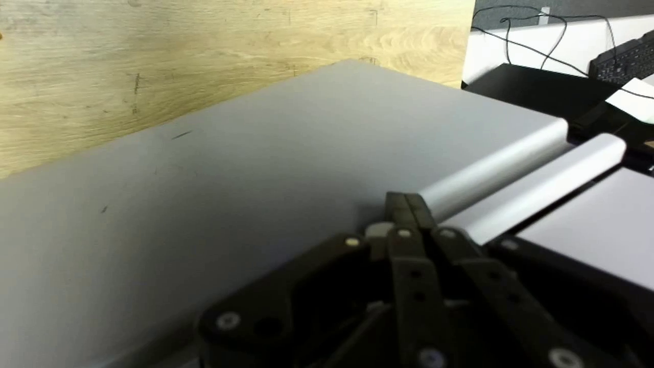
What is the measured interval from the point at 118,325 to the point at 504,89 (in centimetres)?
96.5

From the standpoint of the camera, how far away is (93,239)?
18.1 centimetres

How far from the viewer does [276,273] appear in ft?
0.341

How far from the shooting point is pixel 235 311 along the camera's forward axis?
89 millimetres

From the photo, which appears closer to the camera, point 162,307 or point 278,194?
point 162,307

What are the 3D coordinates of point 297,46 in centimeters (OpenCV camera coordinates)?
(-4.1, -18.0, 48.8)

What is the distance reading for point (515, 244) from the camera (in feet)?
0.390

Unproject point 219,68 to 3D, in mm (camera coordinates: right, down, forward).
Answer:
(-133, -141, 453)

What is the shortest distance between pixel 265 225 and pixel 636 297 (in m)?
0.133

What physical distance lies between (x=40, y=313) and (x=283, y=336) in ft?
0.387

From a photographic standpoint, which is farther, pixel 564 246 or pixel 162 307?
pixel 564 246

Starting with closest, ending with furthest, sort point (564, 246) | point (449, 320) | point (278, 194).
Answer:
point (449, 320)
point (564, 246)
point (278, 194)

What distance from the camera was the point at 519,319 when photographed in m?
0.080

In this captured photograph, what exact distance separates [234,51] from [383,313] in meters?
0.428

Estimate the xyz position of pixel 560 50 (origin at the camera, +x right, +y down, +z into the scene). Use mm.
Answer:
(672, -391, 1092)

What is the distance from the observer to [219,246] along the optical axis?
0.542 feet

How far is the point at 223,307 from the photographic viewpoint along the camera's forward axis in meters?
0.090

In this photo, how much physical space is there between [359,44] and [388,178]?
15.36 inches

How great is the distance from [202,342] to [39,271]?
13.4cm

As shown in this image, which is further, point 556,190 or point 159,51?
point 159,51

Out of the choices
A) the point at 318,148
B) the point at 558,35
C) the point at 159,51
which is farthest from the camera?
the point at 558,35

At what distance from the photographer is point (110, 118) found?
1.379ft

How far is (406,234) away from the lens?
0.413 feet
